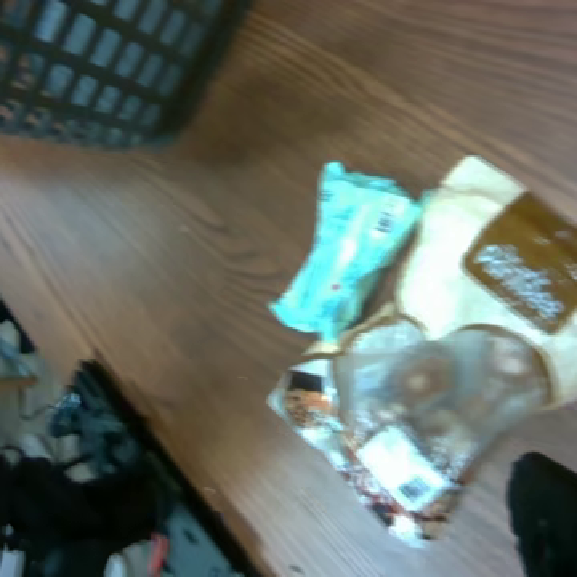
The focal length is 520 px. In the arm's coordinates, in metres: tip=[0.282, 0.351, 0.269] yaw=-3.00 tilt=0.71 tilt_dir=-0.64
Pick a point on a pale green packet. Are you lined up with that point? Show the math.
Pale green packet: at (369, 210)
Going straight down, the gripper lands at: (492, 364)
Gap right in the picture ≈ -0.074 m
Gap up in the picture ≈ 0.097 m
Picture right, in the arm's axes = (cos(yaw), sin(yaw)) = (cos(-3.00), sin(-3.00)) = (-0.990, -0.141)
Picture up, in the arm's axes = (-sin(yaw), cos(yaw)) = (0.141, -0.990)
Move = gap right * picture right + gap up * picture up = -0.074 * (-0.990, -0.141) + 0.097 * (0.141, -0.990) = (0.087, -0.086) m
Target = tip + move = (0.282, 0.351) + (0.087, -0.086) = (0.369, 0.265) m
Length of the move = sqrt(0.087^2 + (-0.086)^2) = 0.122 m
Lined up (within 0.02 m)? 0.122 >= 0.02, so no
